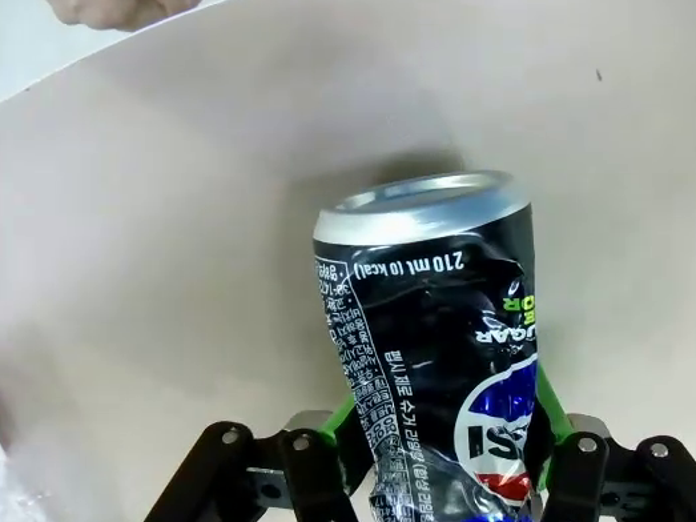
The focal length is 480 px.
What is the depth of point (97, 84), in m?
0.106
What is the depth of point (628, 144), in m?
0.148
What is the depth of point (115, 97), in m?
0.108
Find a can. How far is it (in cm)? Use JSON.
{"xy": [425, 259], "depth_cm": 9.6}
